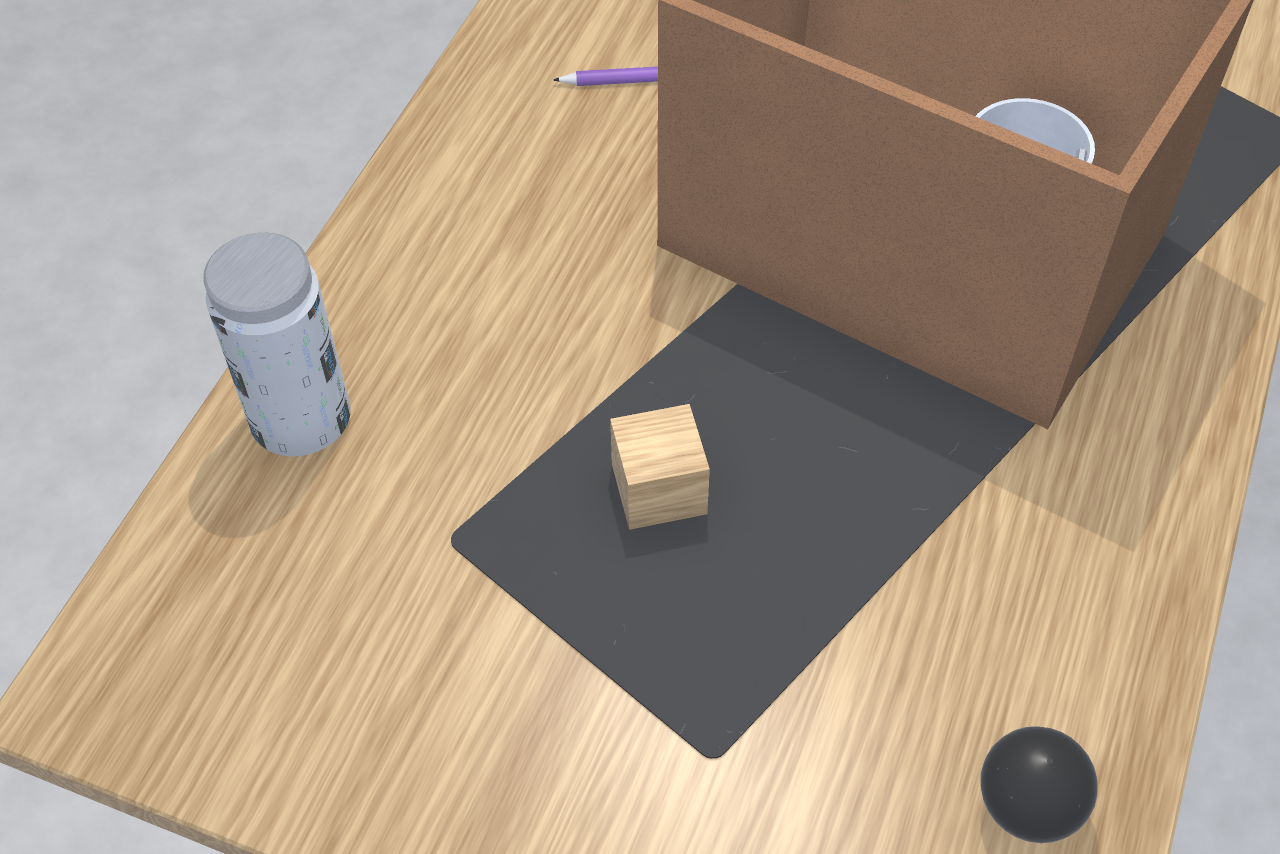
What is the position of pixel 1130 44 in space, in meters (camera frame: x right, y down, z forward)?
(0.315, -0.246, 1.032)

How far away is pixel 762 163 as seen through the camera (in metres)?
1.016

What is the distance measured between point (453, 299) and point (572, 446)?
0.500ft

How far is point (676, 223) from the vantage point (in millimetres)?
1110

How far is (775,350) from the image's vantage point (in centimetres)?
108.6

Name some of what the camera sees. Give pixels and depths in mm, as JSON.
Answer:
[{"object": "ball", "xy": [1038, 784], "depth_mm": 845}]

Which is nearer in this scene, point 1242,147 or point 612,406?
point 612,406

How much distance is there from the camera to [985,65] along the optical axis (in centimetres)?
111.1

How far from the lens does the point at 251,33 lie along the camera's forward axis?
7.671ft

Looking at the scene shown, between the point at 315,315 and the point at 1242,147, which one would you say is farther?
the point at 1242,147

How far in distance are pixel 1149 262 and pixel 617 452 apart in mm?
419

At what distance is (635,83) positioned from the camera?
1.241 metres

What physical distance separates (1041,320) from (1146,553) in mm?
160

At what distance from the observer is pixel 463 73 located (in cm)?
124.9

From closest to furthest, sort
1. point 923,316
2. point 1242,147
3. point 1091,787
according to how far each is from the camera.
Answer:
point 1091,787, point 923,316, point 1242,147

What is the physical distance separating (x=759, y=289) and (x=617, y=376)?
4.74 inches

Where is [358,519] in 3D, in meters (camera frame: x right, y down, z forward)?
(-0.177, 0.058, 1.012)

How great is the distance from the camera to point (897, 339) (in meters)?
1.067
